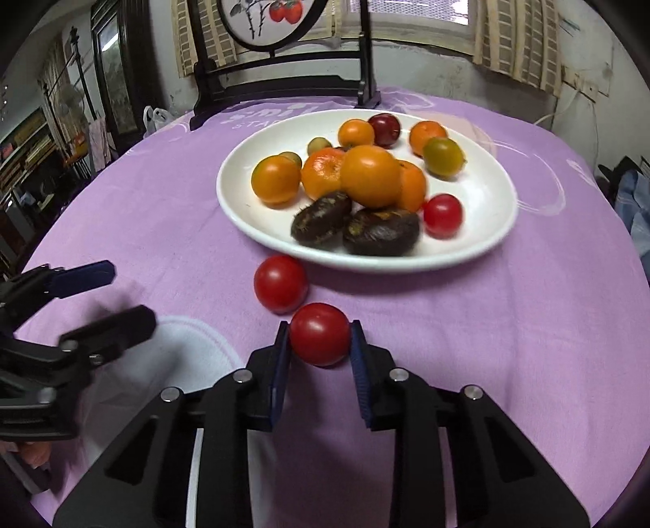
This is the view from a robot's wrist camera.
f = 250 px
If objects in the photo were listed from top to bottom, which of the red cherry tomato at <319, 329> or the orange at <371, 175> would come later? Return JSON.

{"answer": "the red cherry tomato"}

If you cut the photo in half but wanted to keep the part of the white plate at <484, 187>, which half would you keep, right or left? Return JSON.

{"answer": "right"}

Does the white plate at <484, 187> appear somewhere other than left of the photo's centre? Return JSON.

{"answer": "yes"}

